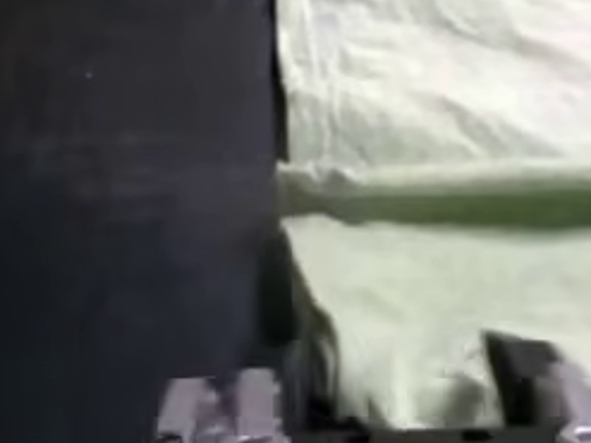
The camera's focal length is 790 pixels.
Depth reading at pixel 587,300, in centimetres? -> 27.0 cm
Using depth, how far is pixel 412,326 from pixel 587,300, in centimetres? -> 6.3 cm
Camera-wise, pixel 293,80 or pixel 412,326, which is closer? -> pixel 412,326
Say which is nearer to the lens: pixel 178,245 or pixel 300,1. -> pixel 178,245
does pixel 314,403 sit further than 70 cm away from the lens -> no
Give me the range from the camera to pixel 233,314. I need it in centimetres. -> 26.9 cm
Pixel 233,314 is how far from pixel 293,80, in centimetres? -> 12.4 cm
